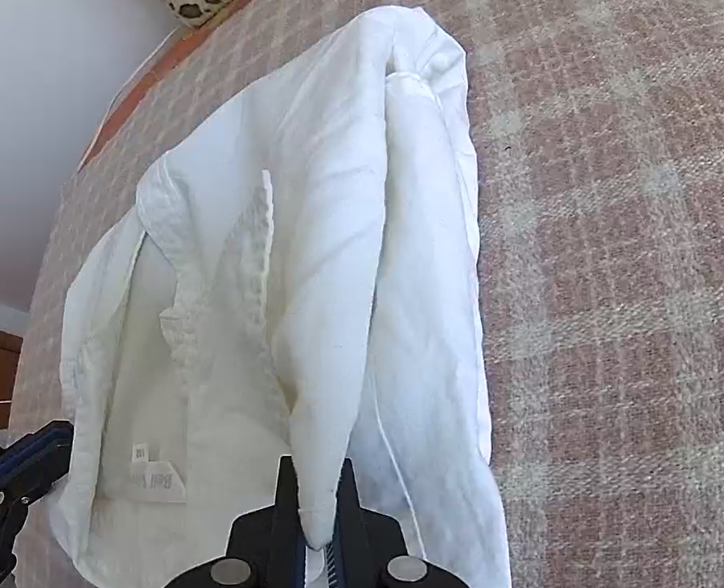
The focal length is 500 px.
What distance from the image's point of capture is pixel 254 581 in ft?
0.23

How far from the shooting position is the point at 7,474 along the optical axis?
0.12 metres

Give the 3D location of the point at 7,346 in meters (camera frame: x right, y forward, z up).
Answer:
(-1.285, 1.462, -0.160)

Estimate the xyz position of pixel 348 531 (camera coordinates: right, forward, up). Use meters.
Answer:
(-0.002, 0.088, -0.046)

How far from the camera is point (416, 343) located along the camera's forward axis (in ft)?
0.43

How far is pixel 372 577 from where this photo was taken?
0.244ft

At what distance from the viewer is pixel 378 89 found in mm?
155

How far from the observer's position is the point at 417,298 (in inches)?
5.27

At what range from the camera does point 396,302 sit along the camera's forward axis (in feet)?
0.44

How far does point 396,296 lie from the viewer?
0.13 metres
